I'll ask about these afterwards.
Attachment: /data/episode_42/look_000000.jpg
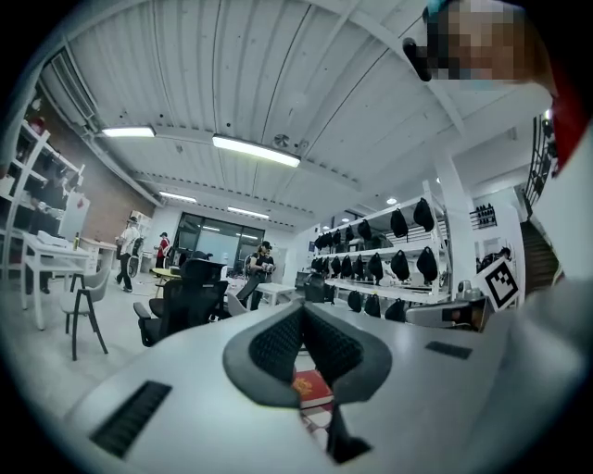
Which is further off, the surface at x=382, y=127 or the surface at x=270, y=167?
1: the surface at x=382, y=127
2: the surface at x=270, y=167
2: the surface at x=270, y=167
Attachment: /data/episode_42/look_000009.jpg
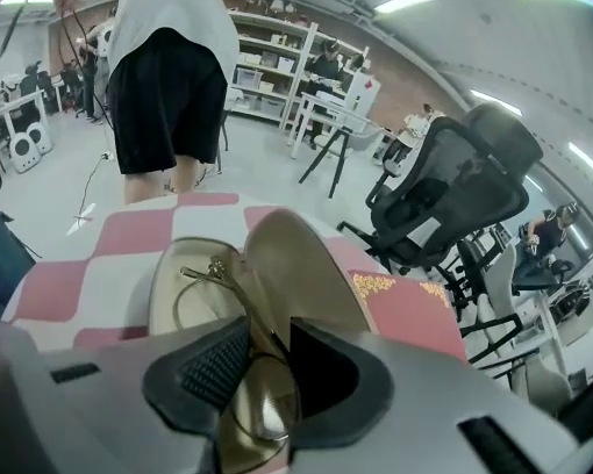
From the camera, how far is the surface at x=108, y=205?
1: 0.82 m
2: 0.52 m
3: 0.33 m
1: 0.82 m
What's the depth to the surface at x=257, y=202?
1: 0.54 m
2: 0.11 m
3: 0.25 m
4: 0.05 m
3: 0.25 m
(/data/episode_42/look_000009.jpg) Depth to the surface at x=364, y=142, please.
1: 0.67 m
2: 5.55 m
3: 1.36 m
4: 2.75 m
3: 1.36 m
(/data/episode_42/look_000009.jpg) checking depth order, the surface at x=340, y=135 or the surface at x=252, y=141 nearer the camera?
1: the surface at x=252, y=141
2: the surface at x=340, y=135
2: the surface at x=340, y=135
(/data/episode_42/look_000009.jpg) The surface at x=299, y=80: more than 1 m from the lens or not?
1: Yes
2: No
1: Yes
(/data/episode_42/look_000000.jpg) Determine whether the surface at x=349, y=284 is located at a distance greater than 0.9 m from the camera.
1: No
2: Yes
2: Yes
